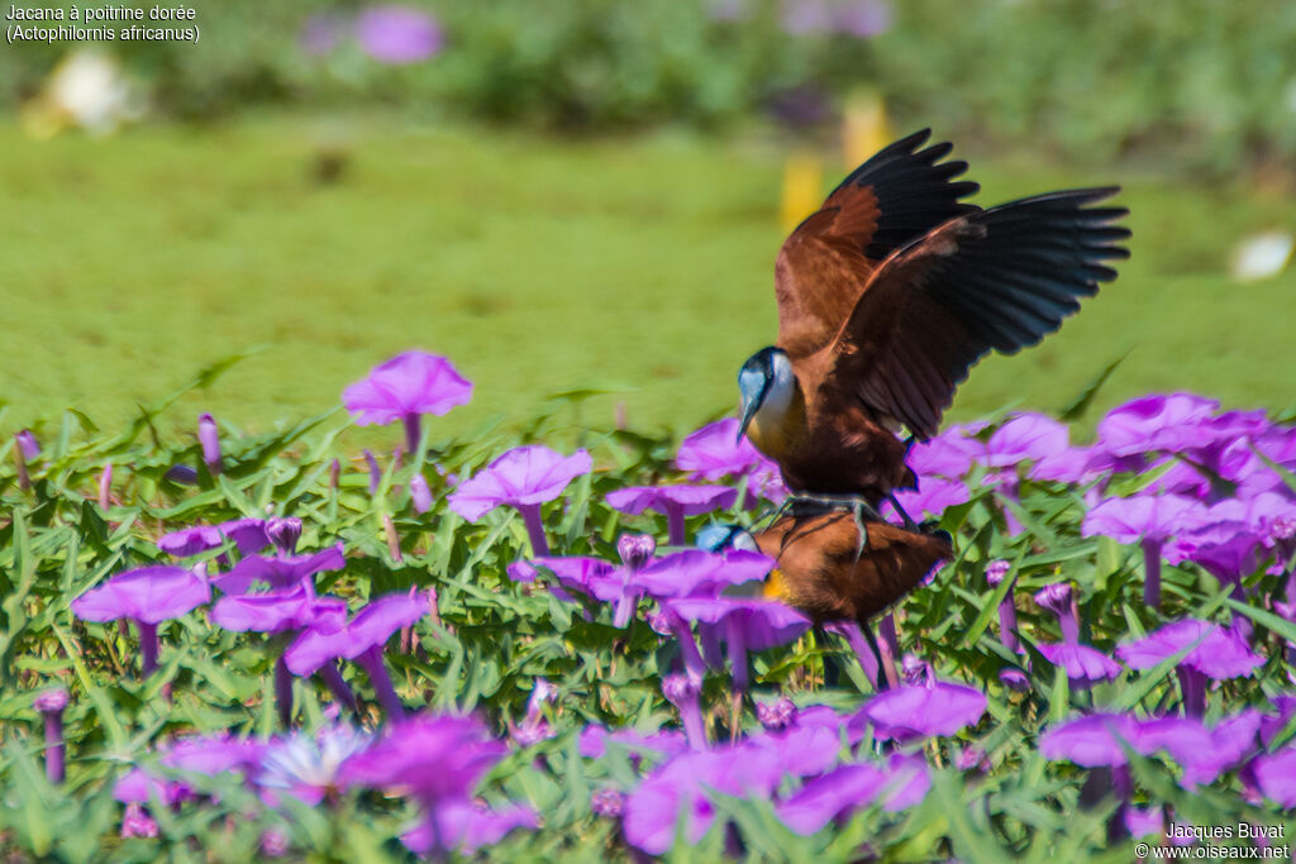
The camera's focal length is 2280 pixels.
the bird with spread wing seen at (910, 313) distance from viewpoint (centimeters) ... 117
